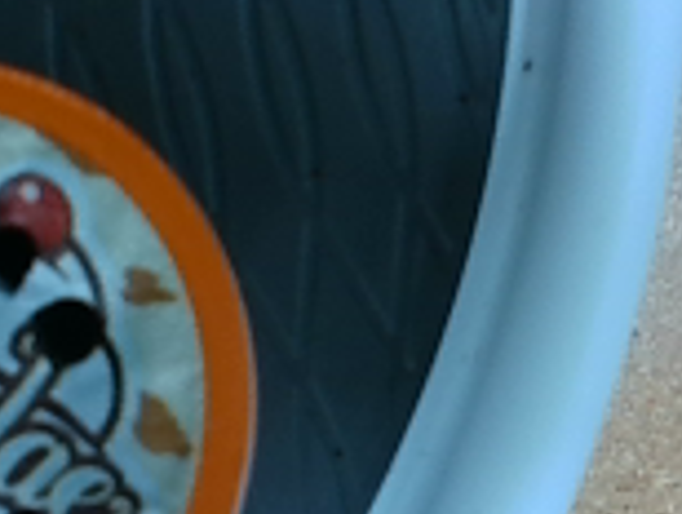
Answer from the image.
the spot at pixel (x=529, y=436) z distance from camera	0.130 meters
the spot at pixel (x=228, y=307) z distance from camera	0.094 meters
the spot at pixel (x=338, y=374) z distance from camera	0.140 meters
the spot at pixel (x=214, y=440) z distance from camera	0.094 meters
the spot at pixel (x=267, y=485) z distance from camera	0.140 meters
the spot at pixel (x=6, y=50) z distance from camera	0.136 meters
